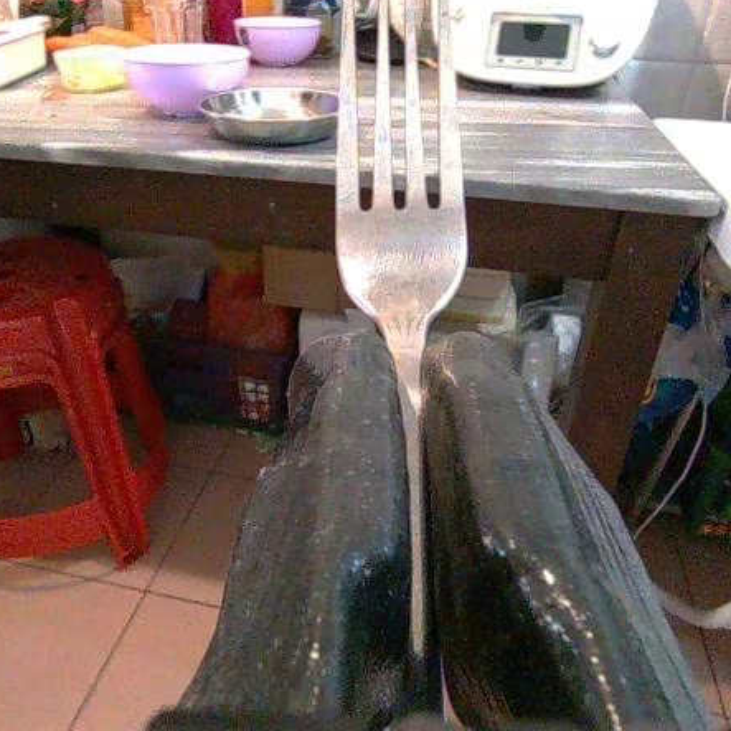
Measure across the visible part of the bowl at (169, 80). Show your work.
Real span ~ 12.0 cm
Opposite edges: (129, 80), (243, 80)
Apparent span = 243 - 129 = 114 px
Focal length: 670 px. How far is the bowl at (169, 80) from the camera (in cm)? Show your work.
Depth = focal length * real span / apparent span = 670 * 12.0 / 114 = 70.5 cm
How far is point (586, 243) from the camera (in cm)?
58.2
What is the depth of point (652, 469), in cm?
104.5
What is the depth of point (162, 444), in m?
1.216
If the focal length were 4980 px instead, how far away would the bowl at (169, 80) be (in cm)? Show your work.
Depth = focal length * real span / apparent span = 4980 * 12.0 / 114 = 524.2 cm
